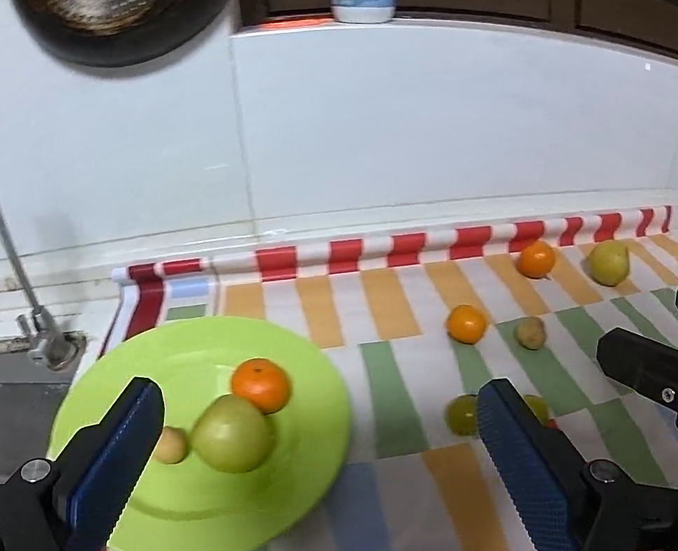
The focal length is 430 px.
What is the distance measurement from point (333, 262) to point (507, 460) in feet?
1.188

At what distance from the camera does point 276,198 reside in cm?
42.1

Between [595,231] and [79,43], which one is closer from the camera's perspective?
[79,43]

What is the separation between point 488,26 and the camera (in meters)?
0.385

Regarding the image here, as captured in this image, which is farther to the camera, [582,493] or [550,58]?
[550,58]

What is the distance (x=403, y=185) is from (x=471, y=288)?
0.127 meters

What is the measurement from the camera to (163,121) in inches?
14.04

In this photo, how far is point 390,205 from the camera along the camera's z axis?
445 mm

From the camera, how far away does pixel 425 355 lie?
0.347 metres

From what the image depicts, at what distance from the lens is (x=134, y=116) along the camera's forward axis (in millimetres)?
347

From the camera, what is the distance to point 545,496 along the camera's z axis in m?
0.071

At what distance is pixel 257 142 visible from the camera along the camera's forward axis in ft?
1.263

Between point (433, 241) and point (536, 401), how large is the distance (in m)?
0.216

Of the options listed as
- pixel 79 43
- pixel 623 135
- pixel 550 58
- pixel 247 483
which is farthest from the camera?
pixel 623 135

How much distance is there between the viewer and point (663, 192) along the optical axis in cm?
49.6

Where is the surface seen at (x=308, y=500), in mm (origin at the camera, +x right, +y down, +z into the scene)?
(-17, 131, 225)

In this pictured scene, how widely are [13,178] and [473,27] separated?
0.504 metres

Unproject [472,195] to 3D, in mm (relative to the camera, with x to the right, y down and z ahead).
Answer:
(148, -88, 452)

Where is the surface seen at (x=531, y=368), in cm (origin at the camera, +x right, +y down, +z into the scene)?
(16.0, 7.7, 32.5)

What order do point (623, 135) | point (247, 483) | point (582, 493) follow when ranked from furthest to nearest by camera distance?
point (623, 135), point (247, 483), point (582, 493)

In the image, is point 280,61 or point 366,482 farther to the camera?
point 280,61

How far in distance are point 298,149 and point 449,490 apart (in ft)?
1.046

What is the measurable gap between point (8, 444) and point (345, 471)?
0.988 ft
